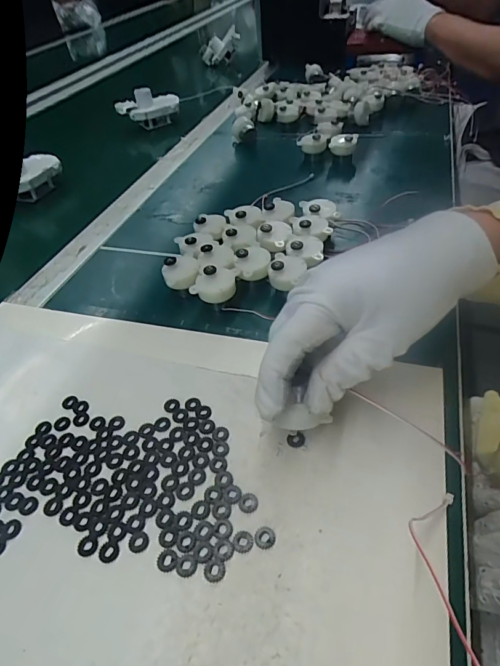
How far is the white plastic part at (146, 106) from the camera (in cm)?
69.1
